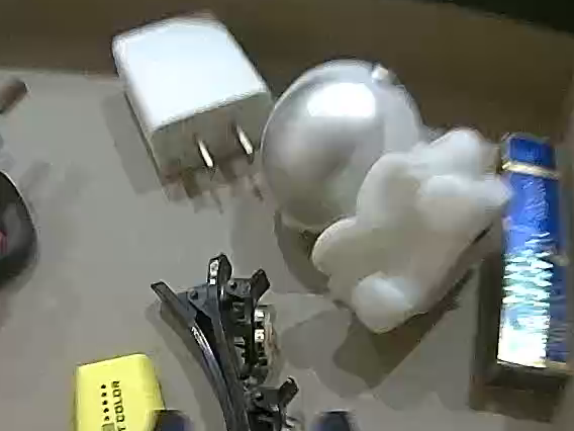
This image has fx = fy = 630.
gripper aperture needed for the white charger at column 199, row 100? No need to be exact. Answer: Around 4 cm
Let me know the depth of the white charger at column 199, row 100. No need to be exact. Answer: Around 18 cm
